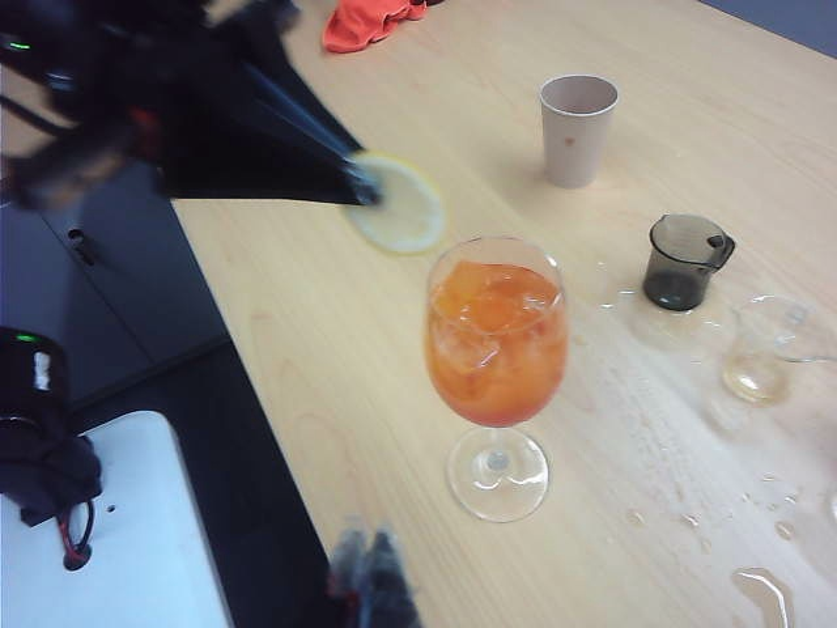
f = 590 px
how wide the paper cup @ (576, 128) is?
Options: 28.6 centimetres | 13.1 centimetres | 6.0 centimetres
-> 6.0 centimetres
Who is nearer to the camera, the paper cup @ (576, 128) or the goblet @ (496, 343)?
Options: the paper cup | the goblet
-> the goblet
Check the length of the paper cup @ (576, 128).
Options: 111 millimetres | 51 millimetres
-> 111 millimetres
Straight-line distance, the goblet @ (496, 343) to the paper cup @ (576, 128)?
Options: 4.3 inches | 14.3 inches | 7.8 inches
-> 14.3 inches
